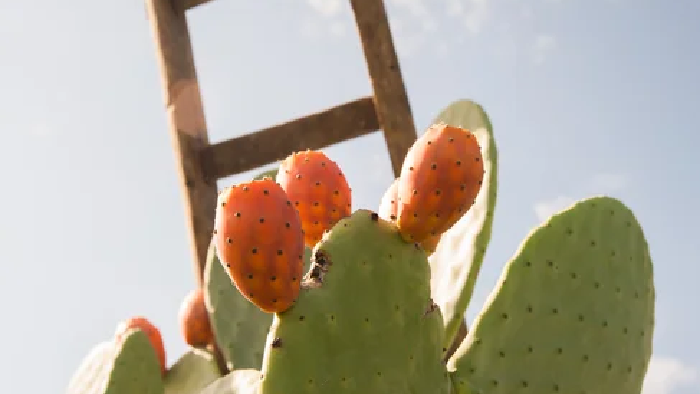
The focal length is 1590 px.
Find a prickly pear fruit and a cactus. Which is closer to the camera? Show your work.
Prickly pear fruit: at (260, 243), depth ≈ 95.5 cm
Cactus: at (559, 335), depth ≈ 109.5 cm
Compare the depths: 95.5 < 109.5
Closer: prickly pear fruit
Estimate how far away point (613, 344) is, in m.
1.118
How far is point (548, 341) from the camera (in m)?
1.090
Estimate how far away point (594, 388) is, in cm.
109.9
